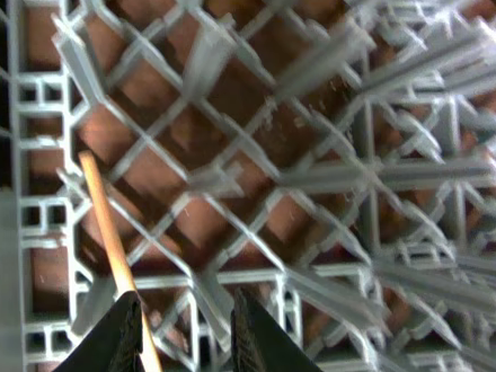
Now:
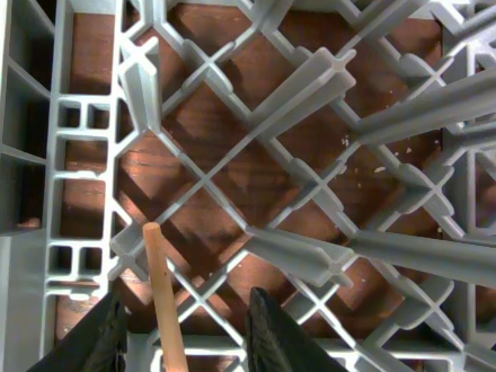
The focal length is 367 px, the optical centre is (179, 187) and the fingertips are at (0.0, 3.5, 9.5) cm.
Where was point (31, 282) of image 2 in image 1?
[7, 234]
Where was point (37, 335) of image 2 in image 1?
[16, 278]
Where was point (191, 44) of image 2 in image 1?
[127, 25]
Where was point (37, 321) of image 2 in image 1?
[15, 267]
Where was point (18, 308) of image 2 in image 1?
out of view
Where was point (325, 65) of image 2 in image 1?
[210, 30]
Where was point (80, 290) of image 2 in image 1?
[50, 240]
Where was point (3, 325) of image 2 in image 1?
out of view
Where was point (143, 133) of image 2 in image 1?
[94, 105]
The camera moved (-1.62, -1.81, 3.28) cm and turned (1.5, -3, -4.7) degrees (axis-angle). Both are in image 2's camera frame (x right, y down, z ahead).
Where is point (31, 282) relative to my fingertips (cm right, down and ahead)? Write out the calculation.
In image 1: (7, 234)
Lens distortion: small
Without the rotation = (7, 234) rotated by (-1.5, 3, 4.7) degrees = (26, 229)
Disparity in y = 229 - 282 = -53 px
Pixels from centre = 229 - 187 = 42 px
Depth = (focal length * move down - pixels from centre * move ahead) / disparity = (367 * (-1.81) - 42 * 3.28) / (-53) = (-664.27 - 137.76) / (-53) = -802.03 / (-53) = 15.1 cm
Right of the camera = (x - centre x) * depth / focal length = (31 - 179) * 15.1 / 367 = -6.1 cm
Down from the camera = (y - centre y) * depth / focal length = (282 - 187) * 15.1 / 367 = 3.9 cm
From the fingertips = (right, down, depth) - fingertips = (-6.1, 3.9, 15.1) - (0.0, 3.5, 9.5) = (-6.1, 0.4, 5.6) cm
Between the fingers? no
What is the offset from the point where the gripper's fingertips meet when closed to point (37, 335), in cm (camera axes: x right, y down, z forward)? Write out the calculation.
In image 1: (16, 278)
Lens distortion: small
Without the rotation = (16, 278) rotated by (-1.5, 3, 4.7) degrees = (30, 273)
Disparity in y = 273 - 335 = -62 px
Pixels from centre = 273 - 187 = 86 px
Depth = (focal length * move down - pixels from centre * move ahead) / disparity = (367 * (-1.81) - 86 * 3.28) / (-62) = (-664.27 - 282.08) / (-62) = -946.35 / (-62) = 15.3 cm
Right of the camera = (x - centre x) * depth / focal length = (37 - 179) * 15.3 / 367 = -5.9 cm
Down from the camera = (y - centre y) * depth / focal length = (335 - 187) * 15.3 / 367 = 6.2 cm
From the fingertips = (right, down, depth) - fingertips = (-5.9, 6.2, 15.3) - (0.0, 3.5, 9.5) = (-5.9, 2.7, 5.8) cm
Between the fingers? no
